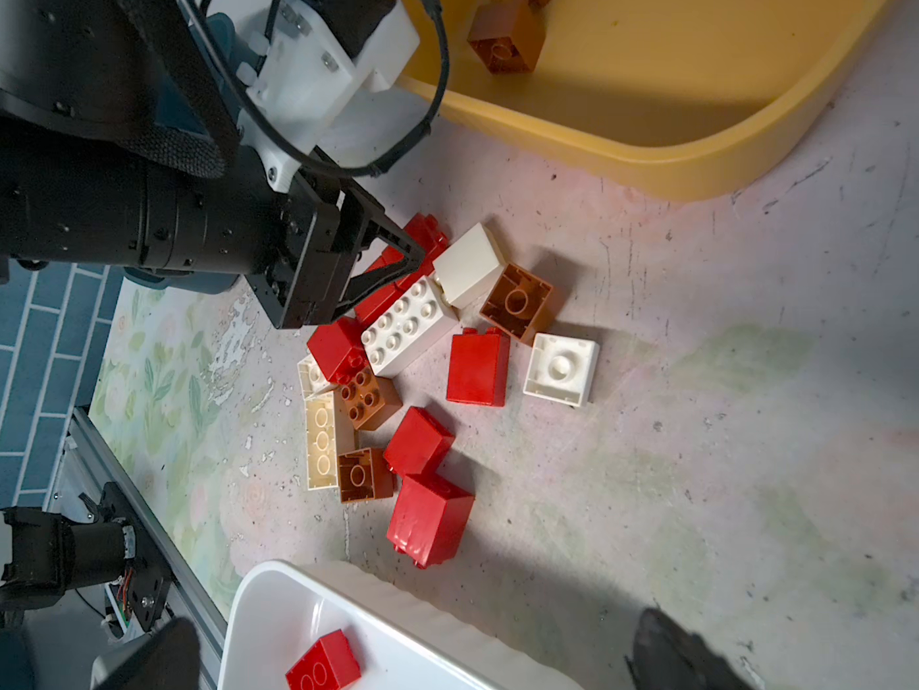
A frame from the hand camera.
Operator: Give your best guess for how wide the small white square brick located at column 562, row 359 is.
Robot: 3.3cm
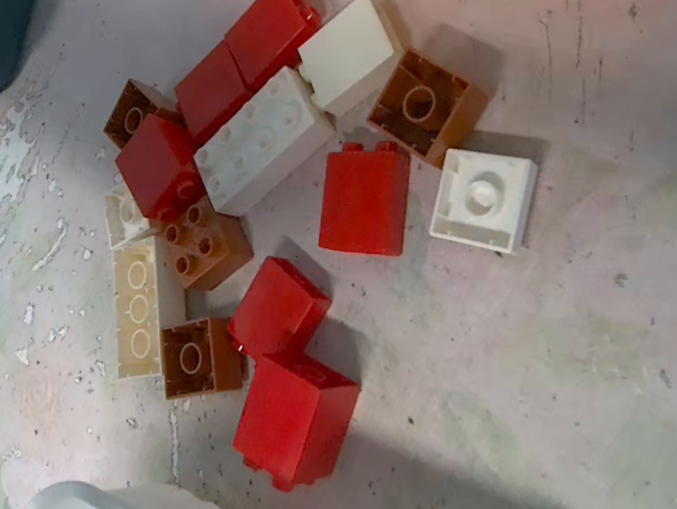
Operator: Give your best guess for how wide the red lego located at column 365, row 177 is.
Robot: 3.4cm
